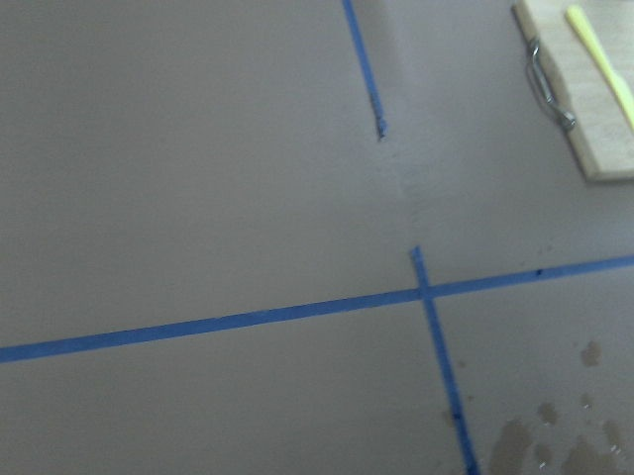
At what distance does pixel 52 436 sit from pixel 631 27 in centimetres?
74.8

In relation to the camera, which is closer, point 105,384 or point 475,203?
point 105,384

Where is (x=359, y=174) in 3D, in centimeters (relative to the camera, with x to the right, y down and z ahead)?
(3.7, -5.9, 41.1)

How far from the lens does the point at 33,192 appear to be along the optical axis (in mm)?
336

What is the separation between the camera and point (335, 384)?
33.2 cm

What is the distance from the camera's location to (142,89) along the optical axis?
15.47 inches

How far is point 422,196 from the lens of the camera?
418mm

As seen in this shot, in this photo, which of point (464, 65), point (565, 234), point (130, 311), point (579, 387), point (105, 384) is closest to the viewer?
point (105, 384)

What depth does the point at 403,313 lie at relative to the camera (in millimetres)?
367

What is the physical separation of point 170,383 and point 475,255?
269 mm

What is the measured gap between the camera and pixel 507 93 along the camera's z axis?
500 millimetres

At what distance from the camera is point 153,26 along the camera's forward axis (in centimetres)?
42.3

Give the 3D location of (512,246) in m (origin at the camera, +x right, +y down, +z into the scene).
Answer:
(0.178, 0.006, 0.419)

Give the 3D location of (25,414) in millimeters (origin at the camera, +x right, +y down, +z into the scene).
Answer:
(-179, 107, 281)

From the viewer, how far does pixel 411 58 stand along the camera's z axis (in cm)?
48.6

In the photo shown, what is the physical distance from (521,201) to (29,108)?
43.7 cm

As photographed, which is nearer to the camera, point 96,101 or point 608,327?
point 96,101

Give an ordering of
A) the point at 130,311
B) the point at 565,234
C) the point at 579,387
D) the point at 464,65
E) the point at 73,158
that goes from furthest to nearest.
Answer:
the point at 464,65
the point at 565,234
the point at 579,387
the point at 73,158
the point at 130,311

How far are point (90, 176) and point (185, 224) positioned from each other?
0.080 m

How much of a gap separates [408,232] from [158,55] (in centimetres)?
27.1

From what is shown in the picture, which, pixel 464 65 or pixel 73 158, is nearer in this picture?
pixel 73 158

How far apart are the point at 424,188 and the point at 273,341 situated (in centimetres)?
19.8

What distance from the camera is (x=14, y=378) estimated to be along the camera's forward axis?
0.941 ft
